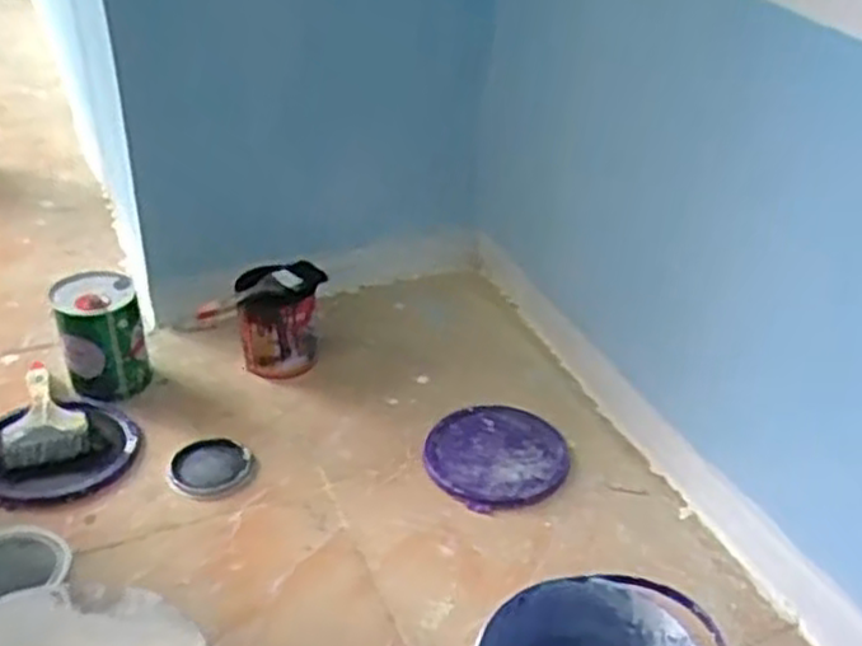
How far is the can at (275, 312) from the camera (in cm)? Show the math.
Edges: (280, 264), (280, 379)
Physical size across the line of sight ≈ 15.5 cm
Apparent size = 379 − 264 = 115 px
Focal length ≈ 890 px
Distance = focal length × physical size / apparent size = 890 × 15.5 / 115 = 120.0 cm
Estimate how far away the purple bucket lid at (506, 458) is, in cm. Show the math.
Edges: (423, 458), (571, 458)
Physical size across the line of sight ≈ 18.9 cm
Apparent size = 571 − 423 = 148 px
Distance = focal length × physical size / apparent size = 890 × 18.9 / 148 = 113.7 cm
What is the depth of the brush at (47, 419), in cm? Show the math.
Edges: (37, 361), (37, 466)
Physical size across the line of sight ≈ 12.8 cm
Apparent size = 466 − 361 = 105 px
Distance = focal length × physical size / apparent size = 890 × 12.8 / 105 = 108.5 cm
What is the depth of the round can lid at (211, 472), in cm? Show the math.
Edges: (169, 482), (254, 455)
Physical size across the line of sight ≈ 10.7 cm
Apparent size = √((254 − 169)² + (482 − 455)²) = 89 px
Distance = focal length × physical size / apparent size = 890 × 10.7 / 89 = 107.0 cm
